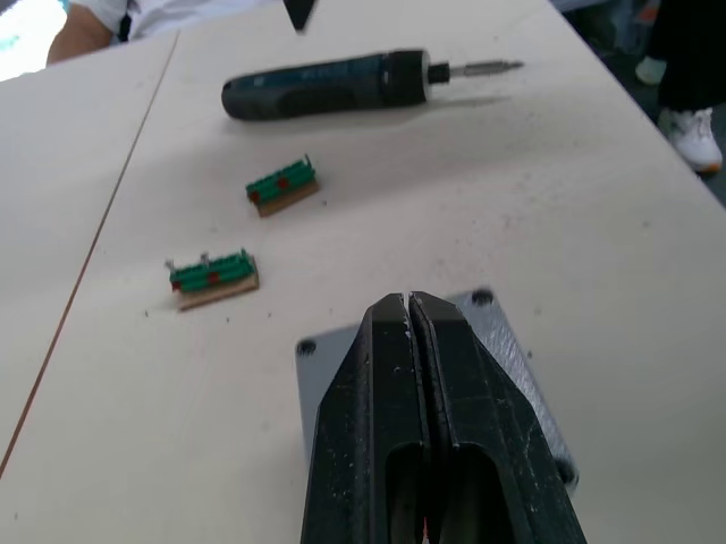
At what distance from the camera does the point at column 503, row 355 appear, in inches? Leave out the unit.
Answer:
5.7
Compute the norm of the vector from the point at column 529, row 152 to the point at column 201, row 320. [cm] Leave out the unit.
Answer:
22.5
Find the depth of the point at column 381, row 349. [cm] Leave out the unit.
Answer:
7.1
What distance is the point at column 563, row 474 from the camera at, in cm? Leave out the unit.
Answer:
11.7
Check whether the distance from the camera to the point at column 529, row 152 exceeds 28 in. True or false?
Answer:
false
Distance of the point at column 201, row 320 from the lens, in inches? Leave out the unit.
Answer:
10.0
